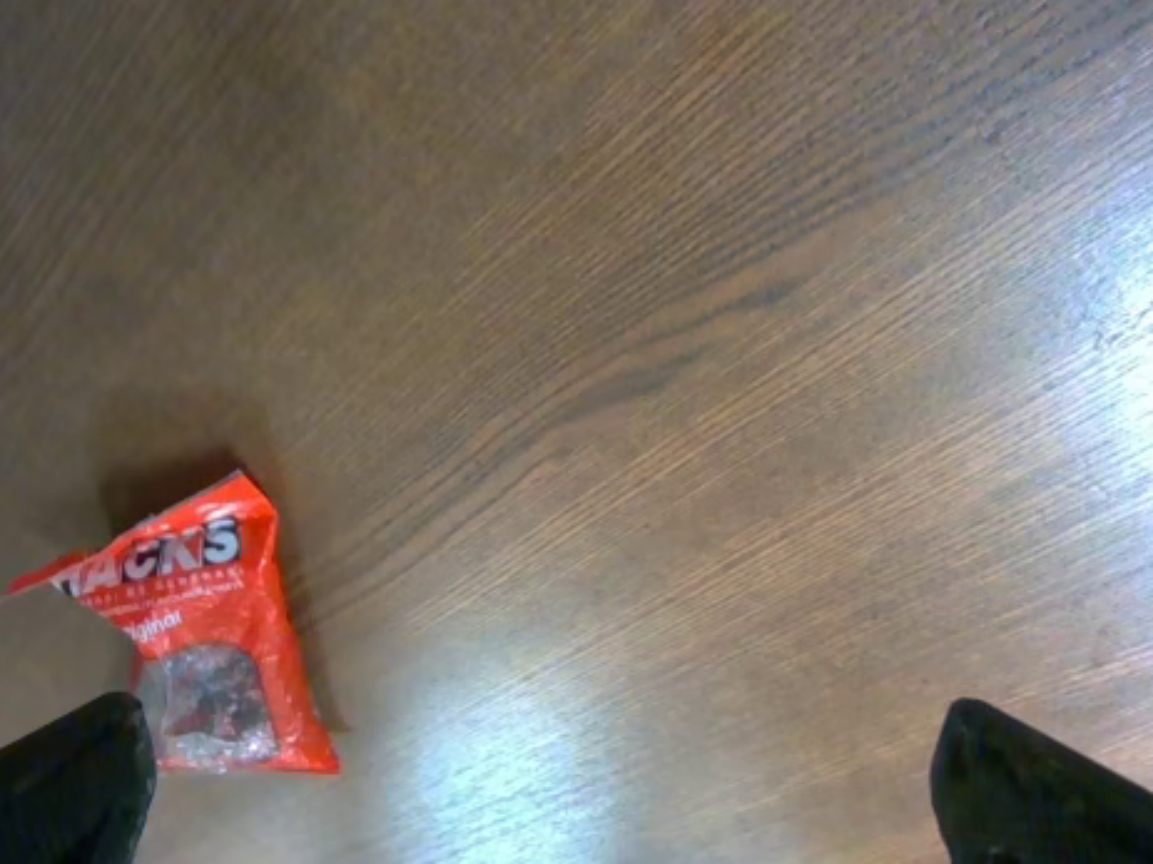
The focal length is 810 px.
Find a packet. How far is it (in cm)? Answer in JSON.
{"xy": [183, 578], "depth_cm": 33.7}
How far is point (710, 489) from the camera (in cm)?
29.5
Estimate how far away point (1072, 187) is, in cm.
23.1
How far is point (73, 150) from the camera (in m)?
0.294
